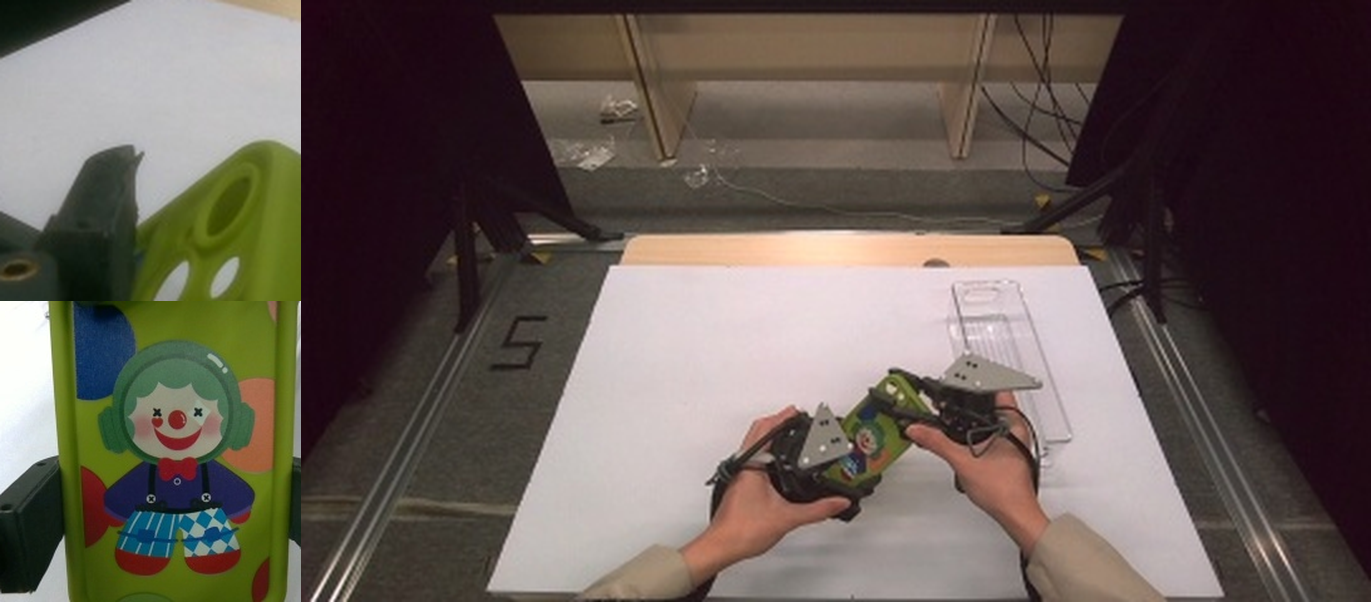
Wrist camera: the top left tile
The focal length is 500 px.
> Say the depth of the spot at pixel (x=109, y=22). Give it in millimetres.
534 mm
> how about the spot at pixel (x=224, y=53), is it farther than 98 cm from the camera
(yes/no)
no
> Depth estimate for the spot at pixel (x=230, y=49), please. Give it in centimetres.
43.1 cm
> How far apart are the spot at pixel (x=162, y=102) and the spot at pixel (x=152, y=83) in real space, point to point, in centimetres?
3.3 cm
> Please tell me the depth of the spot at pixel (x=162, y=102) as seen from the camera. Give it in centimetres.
38.0 cm
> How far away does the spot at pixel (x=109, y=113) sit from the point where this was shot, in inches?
15.0 in
